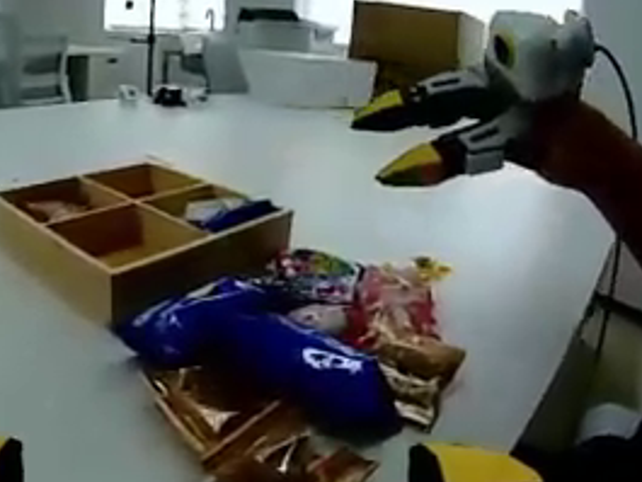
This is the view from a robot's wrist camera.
Say the depth of the spot at pixel (195, 250). A rough figure will do. Answer in a sentence. The z-distance from the camera to the spot at pixel (195, 250) is 36 cm.
Which is at less depth: the spot at pixel (592, 144) or the spot at pixel (621, 301)? Answer in a sentence. Measured from the camera, the closer of the spot at pixel (592, 144) and the spot at pixel (621, 301) is the spot at pixel (592, 144).
Depth reading at the spot at pixel (47, 10)? A rough figure will do. Answer in a sentence. The depth of the spot at pixel (47, 10) is 460 cm.
